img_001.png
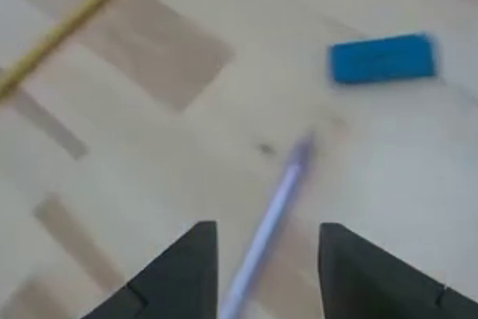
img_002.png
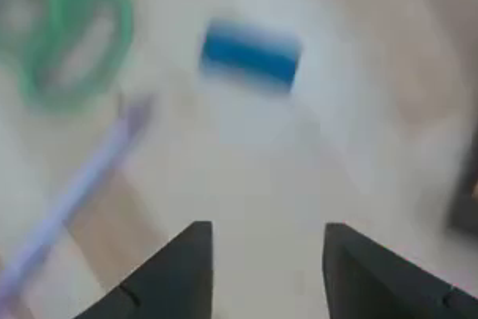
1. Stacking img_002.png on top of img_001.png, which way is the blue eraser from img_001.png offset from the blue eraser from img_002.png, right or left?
right
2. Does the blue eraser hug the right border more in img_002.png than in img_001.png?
no
